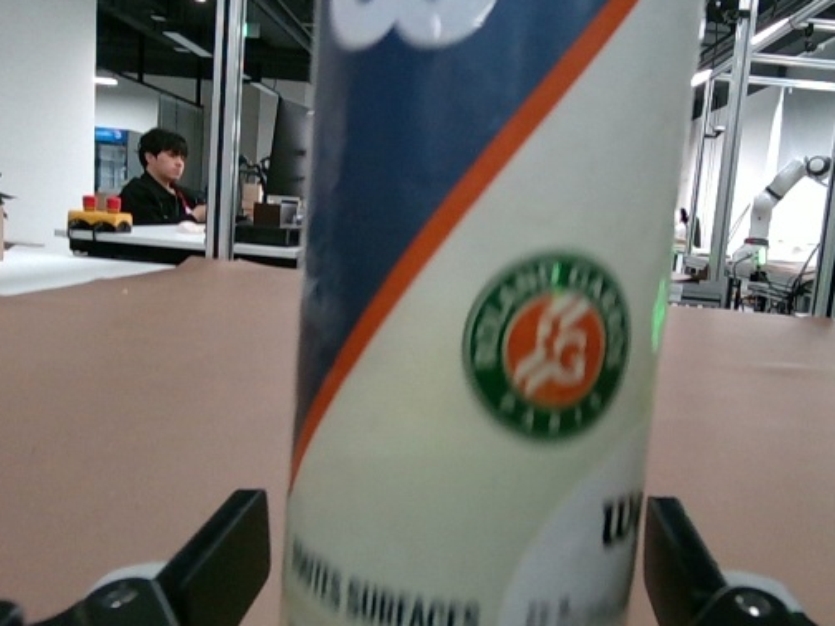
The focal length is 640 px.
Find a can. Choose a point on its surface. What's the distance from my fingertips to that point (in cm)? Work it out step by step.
Where the fingertips would meet: pixel (456, 531), depth ≈ 16.4 cm
Can: pixel (509, 25), depth ≈ 9.0 cm
Forward = object depth − fingertip depth = 9.0 − 16.4 = -7.4 cm
Right of the fingertips ≈ 1.2 cm
Down from the fingertips ≈ -9.9 cm
Distance = √(forward² + right² + down²) = √((-7.4)² + 1.2² + (-9.9)²) = 12.4 cm
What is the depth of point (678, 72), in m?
0.102
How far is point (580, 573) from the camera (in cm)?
10.7
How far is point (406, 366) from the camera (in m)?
0.098
